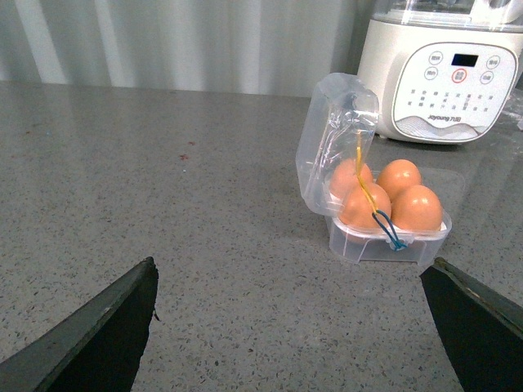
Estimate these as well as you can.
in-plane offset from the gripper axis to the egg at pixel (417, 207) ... 12 centimeters right / 7 centimeters down.
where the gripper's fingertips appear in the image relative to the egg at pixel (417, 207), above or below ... Below.
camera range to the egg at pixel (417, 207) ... 26 centimeters.
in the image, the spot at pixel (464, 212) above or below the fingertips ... Above.
